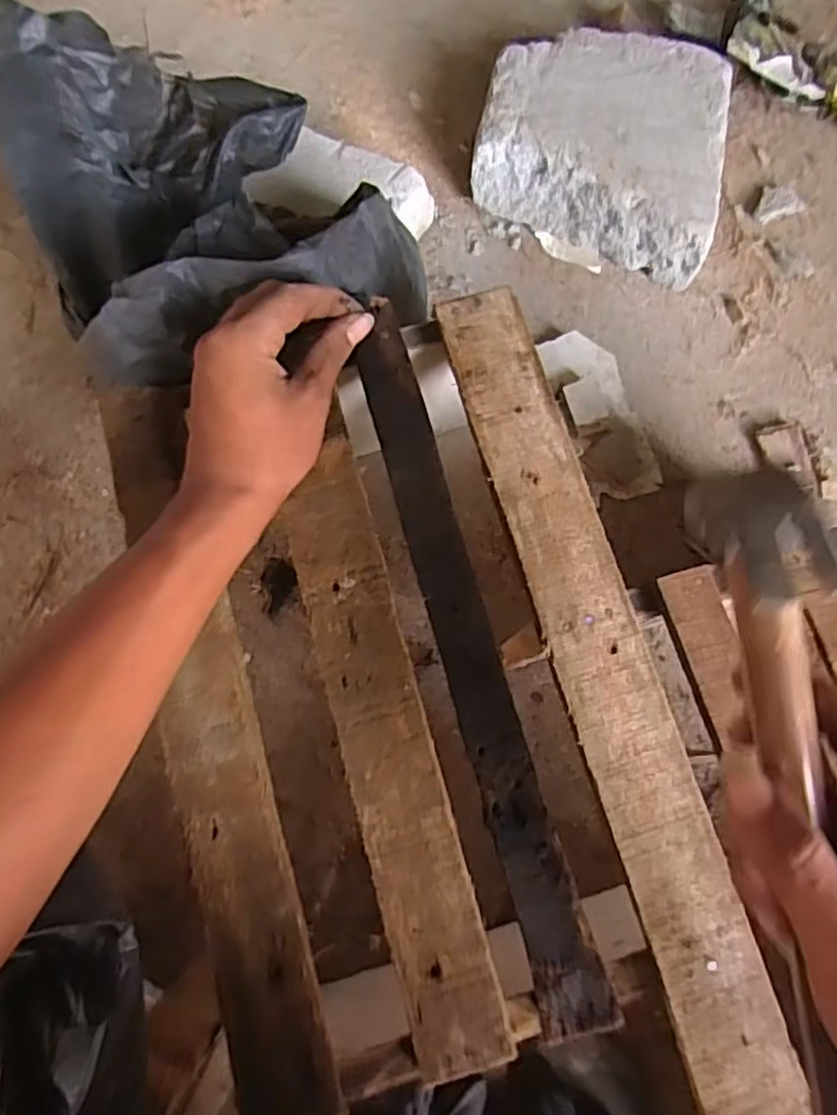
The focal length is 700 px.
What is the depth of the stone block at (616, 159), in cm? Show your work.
Edges: (476, 132), (721, 187)
Actual size ≈ 21.4 cm
Size in pixels = √((721 - 476)² + (187 - 132)²) = 251 px
Depth = focal length · actual size / size in pixels = 700 · 21.4 / 251 = 59.7 cm
